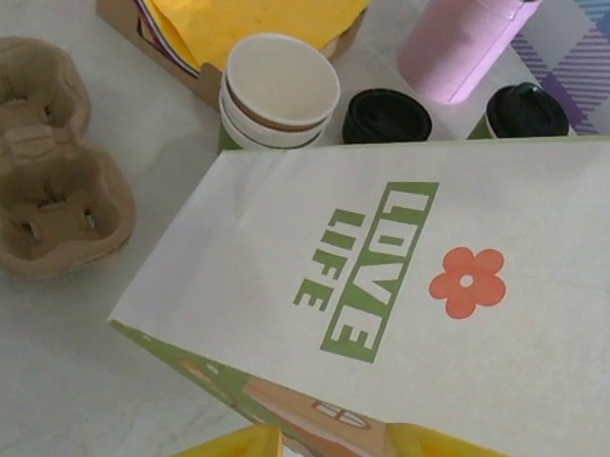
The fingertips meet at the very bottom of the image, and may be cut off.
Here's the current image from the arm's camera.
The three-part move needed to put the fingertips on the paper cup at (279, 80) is 3.7 cm left, 1.0 cm up and 34.8 cm forward.
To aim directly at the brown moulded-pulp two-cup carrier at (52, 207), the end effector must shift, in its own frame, down.
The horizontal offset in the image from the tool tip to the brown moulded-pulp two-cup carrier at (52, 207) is 22.4 cm left.
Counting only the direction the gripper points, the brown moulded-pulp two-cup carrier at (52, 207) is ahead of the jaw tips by 33.7 cm.
